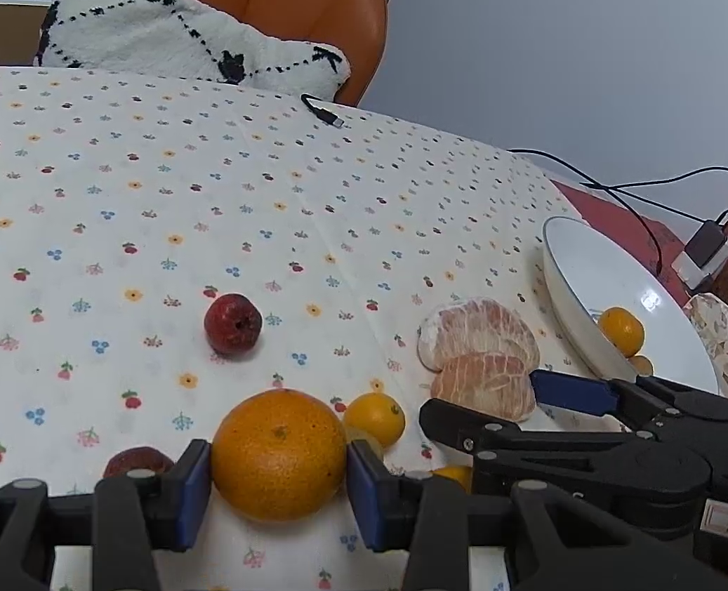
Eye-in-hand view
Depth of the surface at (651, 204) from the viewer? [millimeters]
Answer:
967 mm from the camera.
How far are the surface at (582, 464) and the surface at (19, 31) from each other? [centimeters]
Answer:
I get 159.1 cm.
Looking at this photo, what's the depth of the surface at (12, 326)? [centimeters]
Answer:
The depth is 17.6 cm.
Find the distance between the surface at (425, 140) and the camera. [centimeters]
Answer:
Approximately 53.0 cm.
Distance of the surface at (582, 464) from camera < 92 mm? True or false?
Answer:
False
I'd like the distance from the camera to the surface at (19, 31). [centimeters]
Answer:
I'd say 108.7 cm.
